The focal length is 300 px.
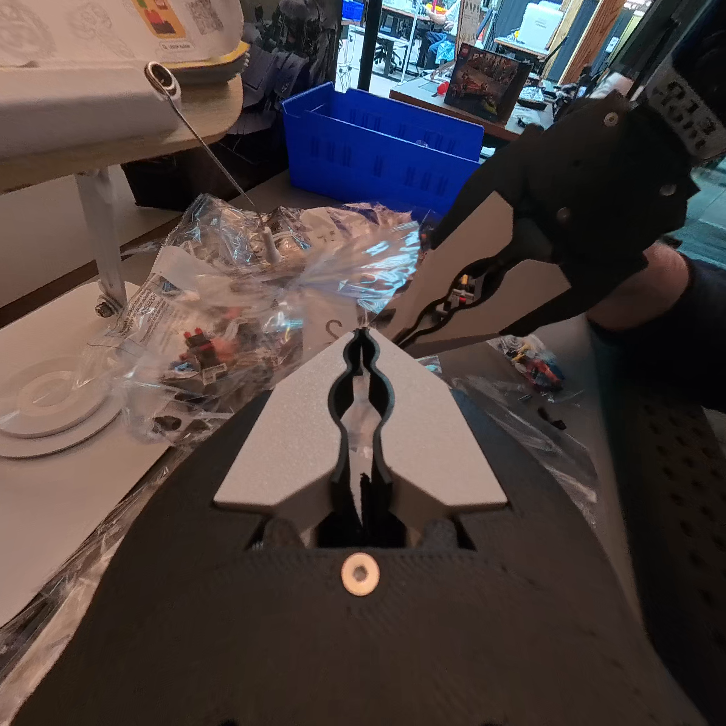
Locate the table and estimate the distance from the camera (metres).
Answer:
[51, 491], 0.175 metres

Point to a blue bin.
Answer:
[376,154]

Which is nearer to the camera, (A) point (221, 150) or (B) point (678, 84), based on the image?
(B) point (678, 84)

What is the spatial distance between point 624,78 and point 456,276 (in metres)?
1.946

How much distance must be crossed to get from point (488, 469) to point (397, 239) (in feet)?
1.050

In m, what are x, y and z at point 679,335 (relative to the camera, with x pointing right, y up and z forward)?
(0.281, 0.024, 0.270)

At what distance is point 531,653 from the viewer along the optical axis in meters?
0.041

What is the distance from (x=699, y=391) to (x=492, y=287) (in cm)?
30.8

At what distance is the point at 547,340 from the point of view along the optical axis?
35.5 centimetres

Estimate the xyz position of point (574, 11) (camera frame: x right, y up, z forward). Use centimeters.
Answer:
(303.9, 505.2, 438.3)

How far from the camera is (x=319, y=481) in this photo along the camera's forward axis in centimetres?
6.8

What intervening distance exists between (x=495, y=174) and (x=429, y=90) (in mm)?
1858

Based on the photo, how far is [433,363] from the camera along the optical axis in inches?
11.77

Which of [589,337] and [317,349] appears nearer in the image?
[317,349]

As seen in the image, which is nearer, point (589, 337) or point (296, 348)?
point (296, 348)

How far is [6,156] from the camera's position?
10.4 centimetres

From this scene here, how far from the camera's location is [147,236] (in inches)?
13.34

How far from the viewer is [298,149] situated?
0.433 m

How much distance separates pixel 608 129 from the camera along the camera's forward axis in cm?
13.7
